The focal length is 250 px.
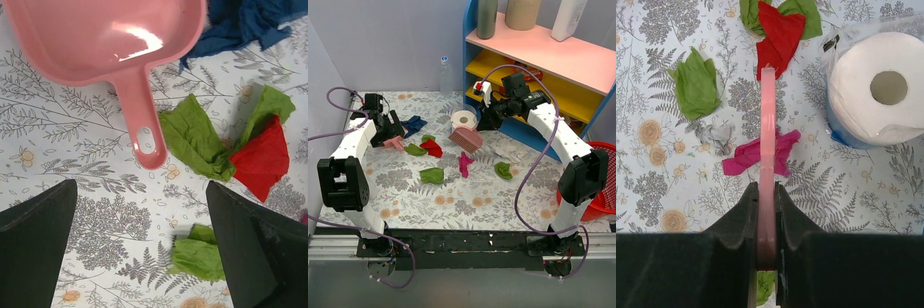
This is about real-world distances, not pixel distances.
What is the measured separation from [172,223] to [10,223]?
0.767ft

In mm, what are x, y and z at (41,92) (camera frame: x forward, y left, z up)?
(212, 97, 53)

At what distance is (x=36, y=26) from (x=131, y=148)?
130mm

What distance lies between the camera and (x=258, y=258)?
0.277ft

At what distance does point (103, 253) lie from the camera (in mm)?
293

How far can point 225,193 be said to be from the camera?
0.395ft

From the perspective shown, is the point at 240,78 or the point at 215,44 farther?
the point at 240,78

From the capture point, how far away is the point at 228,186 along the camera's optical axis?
0.958 ft

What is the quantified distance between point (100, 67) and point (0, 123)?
0.332 feet

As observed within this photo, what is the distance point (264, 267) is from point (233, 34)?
0.638ft

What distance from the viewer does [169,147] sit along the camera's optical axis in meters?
0.252

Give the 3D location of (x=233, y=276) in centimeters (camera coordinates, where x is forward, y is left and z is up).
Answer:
(10.7, -3.4, -5.2)

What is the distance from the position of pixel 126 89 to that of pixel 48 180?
0.122 metres

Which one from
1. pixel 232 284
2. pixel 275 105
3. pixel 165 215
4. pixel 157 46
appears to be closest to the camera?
pixel 232 284

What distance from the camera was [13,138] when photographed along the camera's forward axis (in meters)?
0.222

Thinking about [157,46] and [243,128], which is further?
[243,128]

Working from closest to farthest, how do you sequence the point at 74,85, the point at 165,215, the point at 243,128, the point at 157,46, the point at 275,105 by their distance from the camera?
the point at 74,85 < the point at 157,46 < the point at 275,105 < the point at 243,128 < the point at 165,215

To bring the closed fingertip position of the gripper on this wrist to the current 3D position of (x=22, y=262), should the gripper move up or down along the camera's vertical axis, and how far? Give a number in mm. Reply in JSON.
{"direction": "down", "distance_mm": 18}

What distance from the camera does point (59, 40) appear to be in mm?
197

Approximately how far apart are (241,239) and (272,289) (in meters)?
0.024

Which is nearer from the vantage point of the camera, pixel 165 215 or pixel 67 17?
pixel 67 17

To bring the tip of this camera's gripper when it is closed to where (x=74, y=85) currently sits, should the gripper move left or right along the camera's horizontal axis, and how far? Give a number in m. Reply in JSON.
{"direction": "left", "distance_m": 0.052}

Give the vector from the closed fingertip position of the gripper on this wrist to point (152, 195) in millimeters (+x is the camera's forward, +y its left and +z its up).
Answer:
(126, -6, -26)

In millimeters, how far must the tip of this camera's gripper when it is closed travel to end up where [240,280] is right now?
72

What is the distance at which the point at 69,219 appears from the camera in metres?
0.136

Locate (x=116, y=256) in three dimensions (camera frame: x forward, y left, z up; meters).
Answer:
(0.298, 0.046, -0.123)

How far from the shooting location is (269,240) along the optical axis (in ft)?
0.253
